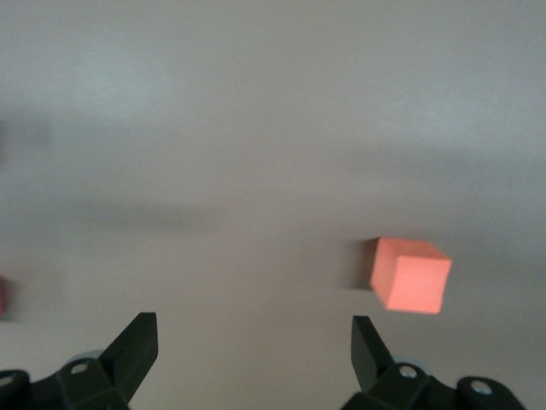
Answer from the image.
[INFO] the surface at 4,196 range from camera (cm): 38.6
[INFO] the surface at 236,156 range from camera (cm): 37.4
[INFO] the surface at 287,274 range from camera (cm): 41.1
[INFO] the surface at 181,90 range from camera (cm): 35.6
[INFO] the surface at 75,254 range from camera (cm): 40.5
